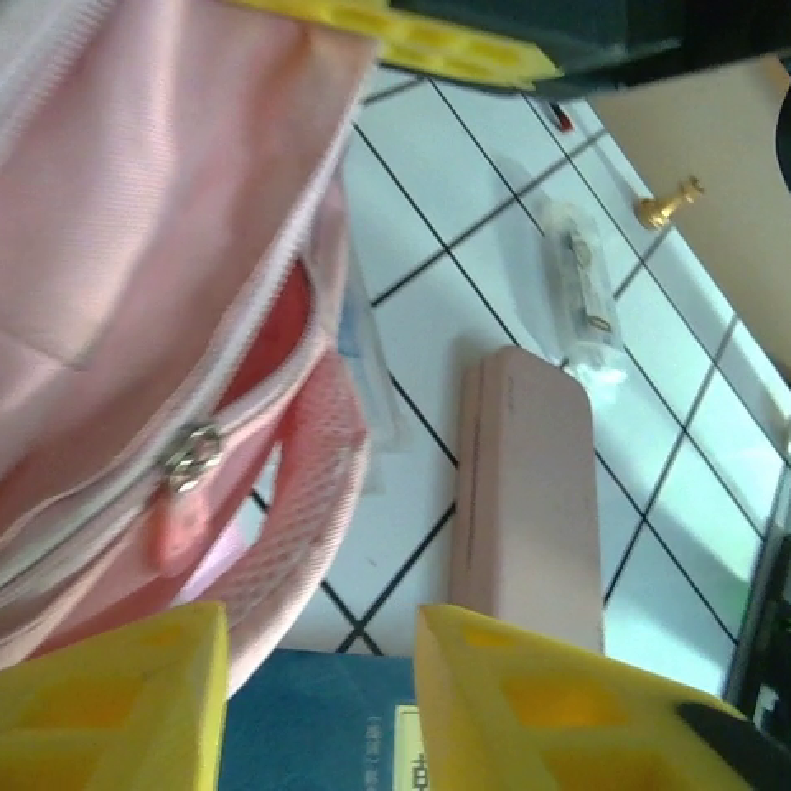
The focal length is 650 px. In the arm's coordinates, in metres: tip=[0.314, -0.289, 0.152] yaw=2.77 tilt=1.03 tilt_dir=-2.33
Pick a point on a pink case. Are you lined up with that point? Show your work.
Pink case: at (526, 551)
Going straight down, the gripper lands at: (74, 679)
Offset right in the image: about 0.179 m
Offset up in the image: about 0.055 m
Image right, in the arm's axes = (cos(yaw), sin(yaw)) = (cos(2.77), sin(2.77)) = (-0.932, 0.363)
Image up, in the arm's axes = (-sin(yaw), cos(yaw)) = (-0.363, -0.932)
Move = offset right * image right + offset up * image up = 0.179 * (-0.932, 0.363) + 0.055 * (-0.363, -0.932) = (-0.187, 0.014) m
Goal = tip + move = (0.314, -0.289) + (-0.187, 0.014) = (0.127, -0.275) m
Distance to move = sqrt((-0.187)^2 + 0.014^2) = 0.188 m
Lined up (within 0.02 m)? 0.188 >= 0.02, so no
